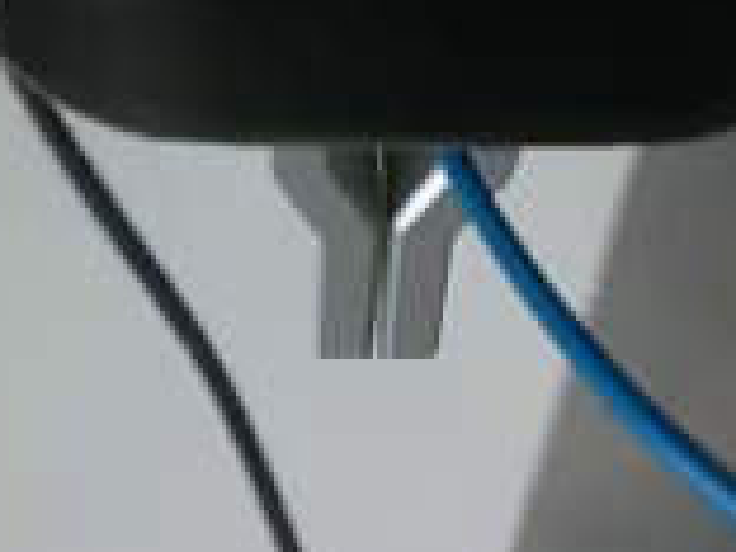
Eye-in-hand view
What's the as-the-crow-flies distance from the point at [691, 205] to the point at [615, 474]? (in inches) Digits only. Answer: 1.9
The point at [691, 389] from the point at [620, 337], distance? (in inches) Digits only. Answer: 0.5
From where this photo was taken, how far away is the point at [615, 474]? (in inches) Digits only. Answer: 8.7
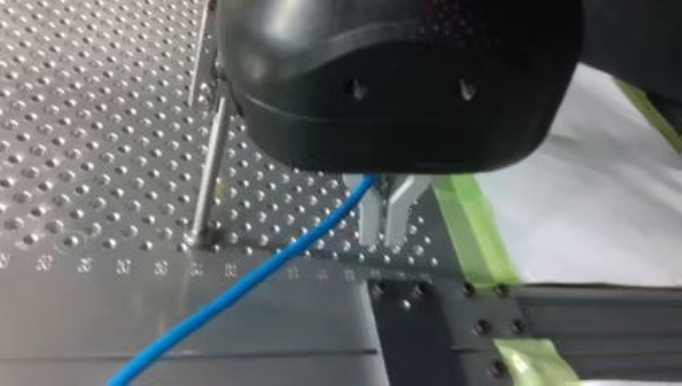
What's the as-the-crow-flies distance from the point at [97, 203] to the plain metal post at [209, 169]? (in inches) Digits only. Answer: 3.6
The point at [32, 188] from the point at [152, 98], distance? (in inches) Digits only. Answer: 4.6
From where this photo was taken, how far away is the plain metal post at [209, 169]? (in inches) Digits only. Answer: 10.4
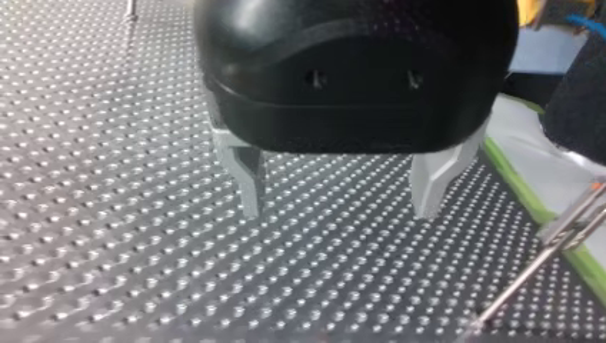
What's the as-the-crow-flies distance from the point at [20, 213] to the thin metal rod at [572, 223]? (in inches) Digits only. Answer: 15.3
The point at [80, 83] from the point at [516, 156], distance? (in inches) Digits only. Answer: 25.9
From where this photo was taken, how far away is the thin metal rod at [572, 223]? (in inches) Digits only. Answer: 12.1
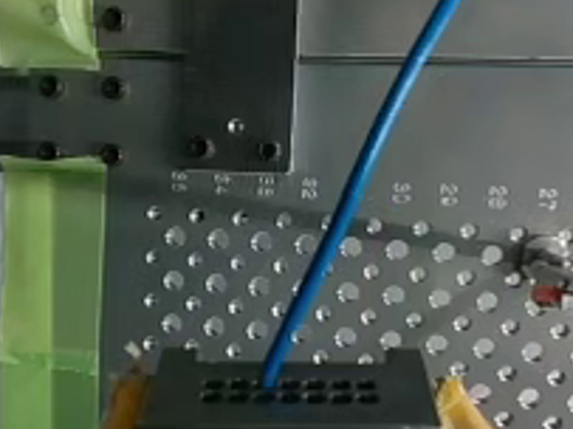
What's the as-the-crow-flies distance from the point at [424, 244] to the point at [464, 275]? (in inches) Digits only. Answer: 0.9
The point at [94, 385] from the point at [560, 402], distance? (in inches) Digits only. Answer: 8.2
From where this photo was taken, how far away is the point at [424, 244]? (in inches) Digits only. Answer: 14.5
